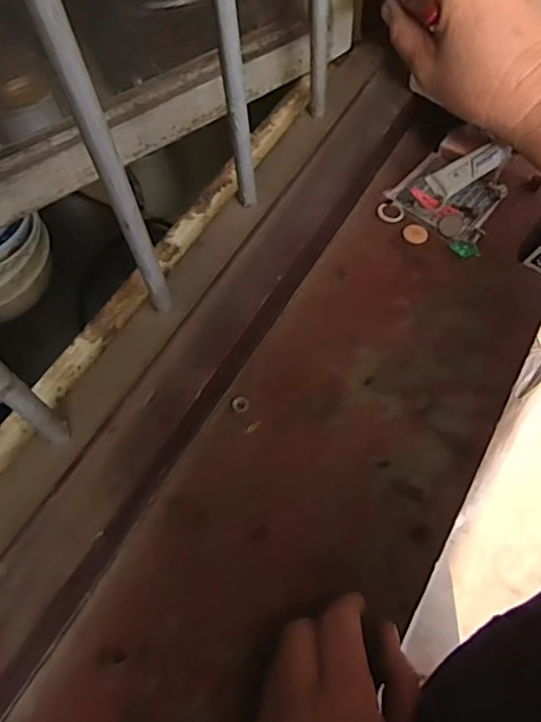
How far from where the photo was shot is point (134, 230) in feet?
1.01

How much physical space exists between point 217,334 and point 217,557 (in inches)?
5.71

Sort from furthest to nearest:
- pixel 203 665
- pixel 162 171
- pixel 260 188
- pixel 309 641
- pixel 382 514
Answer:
pixel 162 171 → pixel 260 188 → pixel 382 514 → pixel 203 665 → pixel 309 641

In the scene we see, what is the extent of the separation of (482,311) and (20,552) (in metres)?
0.36

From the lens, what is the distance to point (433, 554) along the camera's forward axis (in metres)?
0.36

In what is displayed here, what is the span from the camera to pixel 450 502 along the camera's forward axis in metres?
0.37

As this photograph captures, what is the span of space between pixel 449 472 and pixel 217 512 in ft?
0.52

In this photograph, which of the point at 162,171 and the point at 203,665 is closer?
the point at 203,665

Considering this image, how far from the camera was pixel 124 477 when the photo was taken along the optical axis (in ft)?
1.12

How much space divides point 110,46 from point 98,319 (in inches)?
27.83

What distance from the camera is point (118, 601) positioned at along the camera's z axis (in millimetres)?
350

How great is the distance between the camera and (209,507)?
0.36m

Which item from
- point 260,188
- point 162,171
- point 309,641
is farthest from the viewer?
point 162,171

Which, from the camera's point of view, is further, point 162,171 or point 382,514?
point 162,171

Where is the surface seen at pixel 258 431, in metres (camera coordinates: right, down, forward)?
(-0.008, 0.049, 0.393)

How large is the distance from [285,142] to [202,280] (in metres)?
0.15

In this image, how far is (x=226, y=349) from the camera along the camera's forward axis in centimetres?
38.5

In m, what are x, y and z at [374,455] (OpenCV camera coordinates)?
(0.072, 0.065, 0.386)

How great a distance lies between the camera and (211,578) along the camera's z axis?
347 millimetres

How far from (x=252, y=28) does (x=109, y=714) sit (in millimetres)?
487

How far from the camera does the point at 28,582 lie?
0.32 m

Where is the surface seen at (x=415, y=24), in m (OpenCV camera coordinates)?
(0.087, -0.203, 0.332)
